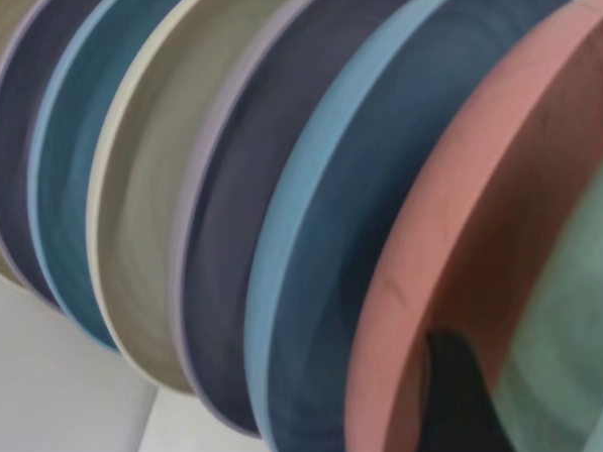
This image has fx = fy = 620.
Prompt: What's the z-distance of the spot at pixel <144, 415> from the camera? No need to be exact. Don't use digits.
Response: forty-six centimetres

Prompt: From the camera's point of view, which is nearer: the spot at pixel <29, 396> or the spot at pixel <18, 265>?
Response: the spot at pixel <18, 265>

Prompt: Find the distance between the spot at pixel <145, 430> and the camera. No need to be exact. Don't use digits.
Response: forty-five centimetres

